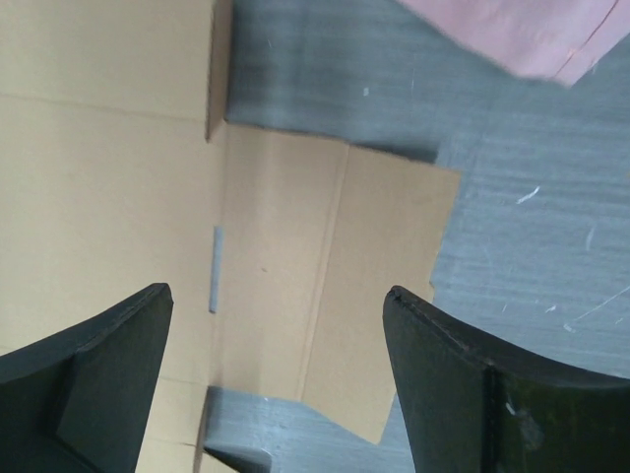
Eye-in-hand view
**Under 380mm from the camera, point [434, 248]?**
Yep.

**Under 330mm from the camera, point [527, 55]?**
Yep.

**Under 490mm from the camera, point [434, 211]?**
Yep.

